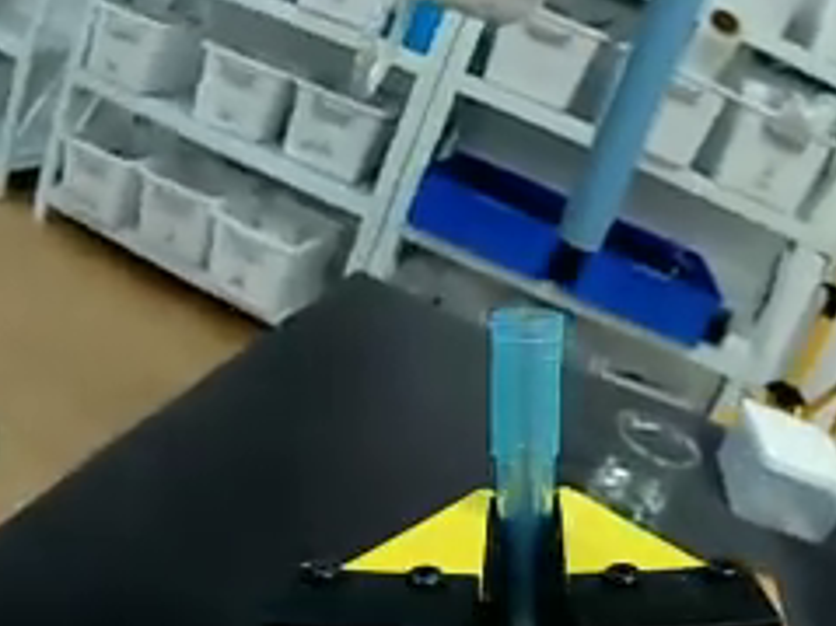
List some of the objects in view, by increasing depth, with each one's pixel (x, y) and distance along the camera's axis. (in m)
1. white storage bin: [690, 110]; 1.773 m
2. white storage bin: [774, 152]; 1.835 m
3. white storage bin: [543, 57]; 1.890 m
4. white storage bin: [138, 54]; 1.962 m
5. white storage bin: [236, 92]; 1.994 m
6. white storage bin: [271, 257]; 1.998 m
7. white metal shelf: [180, 120]; 2.003 m
8. white storage bin: [341, 138]; 2.019 m

